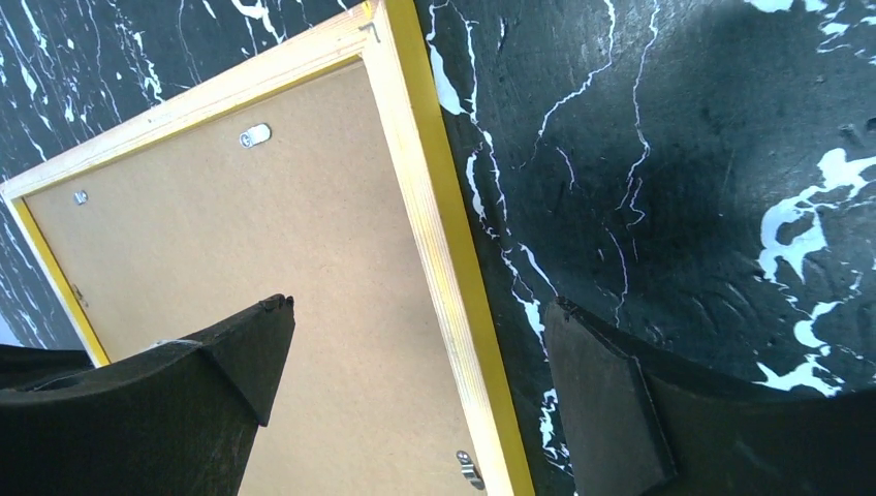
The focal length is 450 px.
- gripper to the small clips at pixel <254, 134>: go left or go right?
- Left.
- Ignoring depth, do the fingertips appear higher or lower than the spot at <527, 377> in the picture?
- In the picture, the fingertips appear higher than the spot at <527, 377>.
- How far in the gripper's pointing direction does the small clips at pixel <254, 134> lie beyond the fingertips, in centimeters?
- The small clips at pixel <254, 134>: 10.0 centimeters.
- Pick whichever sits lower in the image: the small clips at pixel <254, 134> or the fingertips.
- In the image, the fingertips appear lower than the small clips at pixel <254, 134>.
